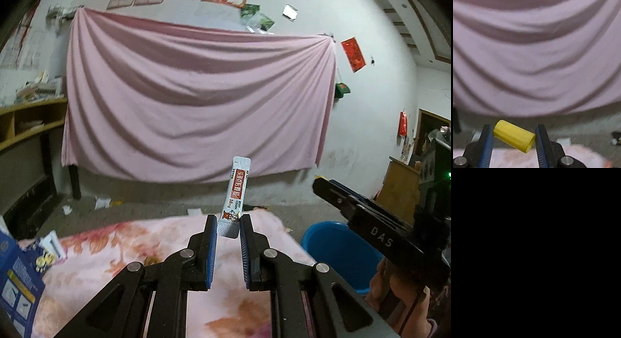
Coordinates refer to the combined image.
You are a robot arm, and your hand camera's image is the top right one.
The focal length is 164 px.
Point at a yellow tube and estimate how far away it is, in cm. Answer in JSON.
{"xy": [513, 139], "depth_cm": 10.9}
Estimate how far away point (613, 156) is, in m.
0.775
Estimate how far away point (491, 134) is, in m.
0.112
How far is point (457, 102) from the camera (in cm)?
117.9
